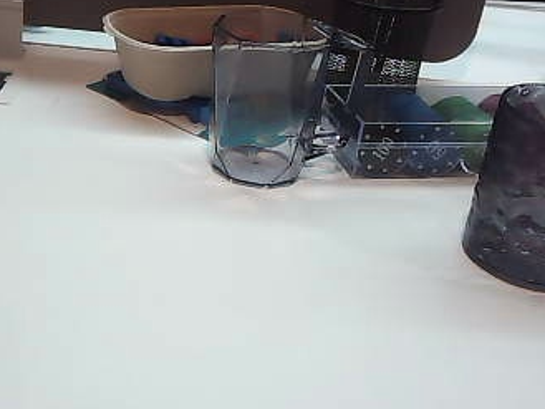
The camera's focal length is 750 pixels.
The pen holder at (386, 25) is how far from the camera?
The camera is 23.6 in from the pen holder at (386, 25).
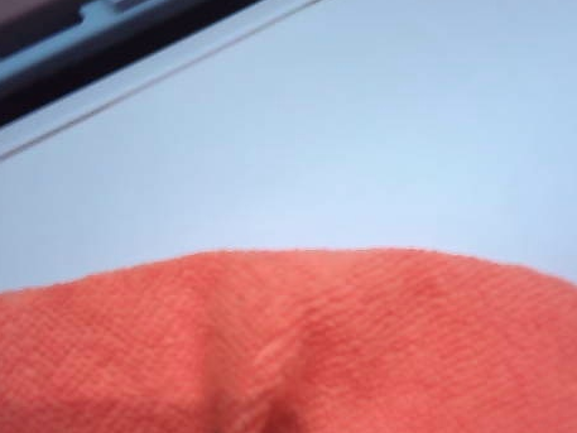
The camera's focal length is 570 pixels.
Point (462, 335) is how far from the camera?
The camera is 4.3 in from point (462, 335).
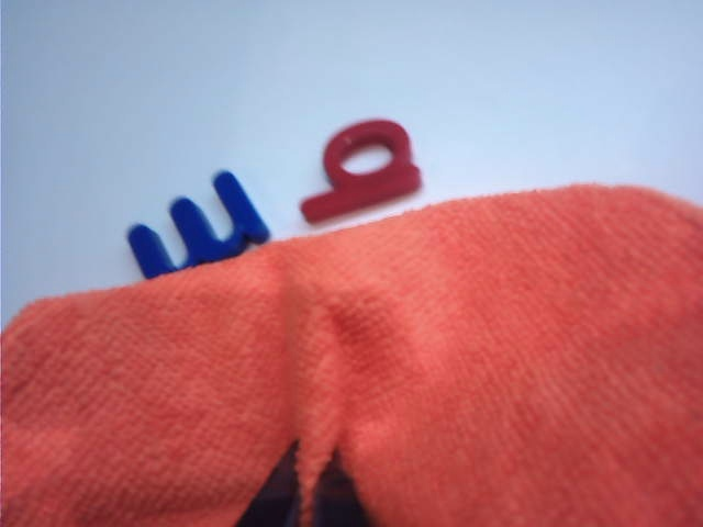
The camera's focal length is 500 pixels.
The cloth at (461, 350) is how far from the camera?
The camera is 4.4 in from the cloth at (461, 350).
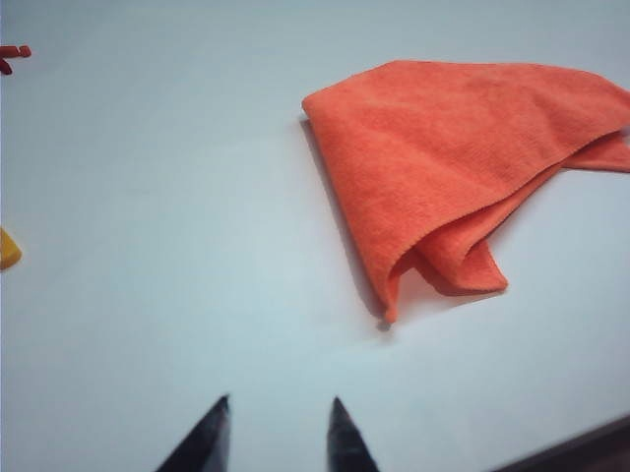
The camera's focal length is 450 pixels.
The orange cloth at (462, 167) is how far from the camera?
The camera is 9.7 in from the orange cloth at (462, 167).
